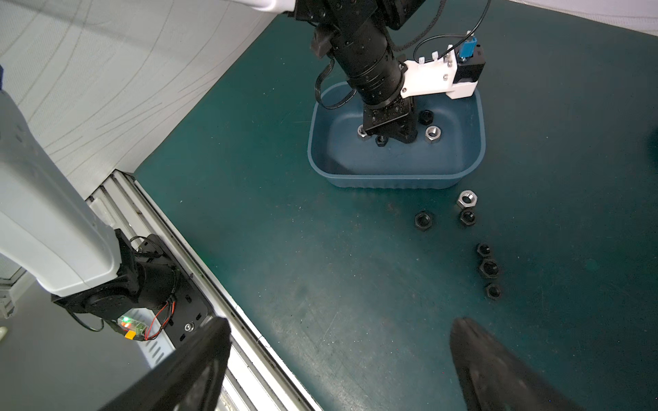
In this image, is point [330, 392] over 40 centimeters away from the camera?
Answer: No
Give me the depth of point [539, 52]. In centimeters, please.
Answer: Somewhere near 41.3 centimeters.
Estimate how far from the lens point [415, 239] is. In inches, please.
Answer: About 13.5 inches.
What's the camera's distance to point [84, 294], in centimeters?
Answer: 26.0 centimeters, roughly.
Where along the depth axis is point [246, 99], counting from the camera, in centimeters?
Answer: Somewhere near 51.7 centimeters.
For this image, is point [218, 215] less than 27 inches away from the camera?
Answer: Yes
